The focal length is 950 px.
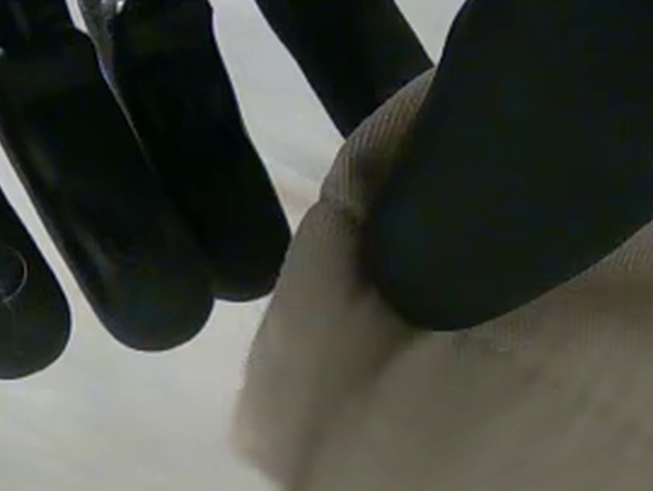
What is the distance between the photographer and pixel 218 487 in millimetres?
577

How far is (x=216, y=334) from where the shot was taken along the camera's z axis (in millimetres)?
615

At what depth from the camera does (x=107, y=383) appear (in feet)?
2.036

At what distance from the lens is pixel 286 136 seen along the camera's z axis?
64.3 cm

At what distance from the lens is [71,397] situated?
0.622 m

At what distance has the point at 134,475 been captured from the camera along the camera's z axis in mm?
593

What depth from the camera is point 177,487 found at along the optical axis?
0.583m

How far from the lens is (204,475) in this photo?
0.582 m

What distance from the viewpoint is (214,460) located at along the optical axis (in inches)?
22.99
